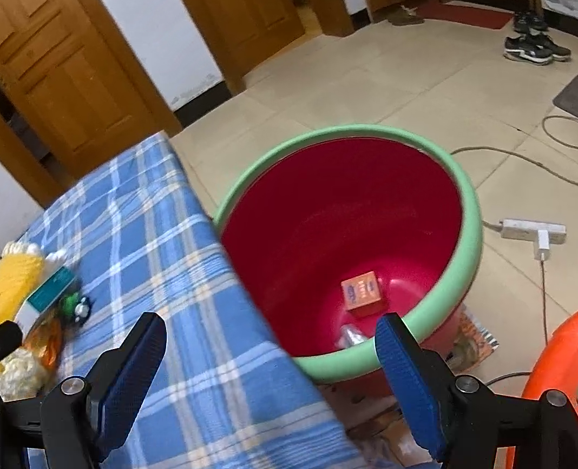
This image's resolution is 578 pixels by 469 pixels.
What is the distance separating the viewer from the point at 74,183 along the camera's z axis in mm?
2016

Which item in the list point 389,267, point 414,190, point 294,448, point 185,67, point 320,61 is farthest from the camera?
point 320,61

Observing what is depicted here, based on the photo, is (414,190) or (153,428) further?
(414,190)

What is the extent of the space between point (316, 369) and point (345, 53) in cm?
197.0

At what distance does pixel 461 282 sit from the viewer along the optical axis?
18.0 centimetres

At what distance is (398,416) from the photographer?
0.365m

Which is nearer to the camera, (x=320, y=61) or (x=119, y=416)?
(x=119, y=416)

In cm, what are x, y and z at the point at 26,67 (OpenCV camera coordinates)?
(-158.6, -101.8, 137.6)

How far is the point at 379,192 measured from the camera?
36.4 centimetres

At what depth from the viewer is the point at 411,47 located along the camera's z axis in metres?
1.565

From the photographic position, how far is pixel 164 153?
41.4cm

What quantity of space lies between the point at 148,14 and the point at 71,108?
2.643ft

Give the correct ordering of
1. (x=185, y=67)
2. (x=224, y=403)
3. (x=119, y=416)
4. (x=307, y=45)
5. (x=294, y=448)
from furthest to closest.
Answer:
(x=307, y=45) → (x=185, y=67) → (x=224, y=403) → (x=294, y=448) → (x=119, y=416)

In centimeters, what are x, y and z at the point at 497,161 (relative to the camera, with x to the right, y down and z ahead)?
(66.1, -22.6, 89.1)

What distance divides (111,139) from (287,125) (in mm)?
1241

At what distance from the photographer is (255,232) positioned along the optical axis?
0.364 meters

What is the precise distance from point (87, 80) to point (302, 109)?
1.311 m

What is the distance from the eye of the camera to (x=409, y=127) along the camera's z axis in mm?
1136

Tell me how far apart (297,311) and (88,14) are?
6.174ft

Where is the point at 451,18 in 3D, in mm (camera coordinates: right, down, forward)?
(1114, -1440, 1704)

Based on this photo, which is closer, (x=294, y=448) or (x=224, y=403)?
(x=294, y=448)

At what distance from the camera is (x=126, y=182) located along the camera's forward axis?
392 millimetres

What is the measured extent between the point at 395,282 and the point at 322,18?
2.264 metres
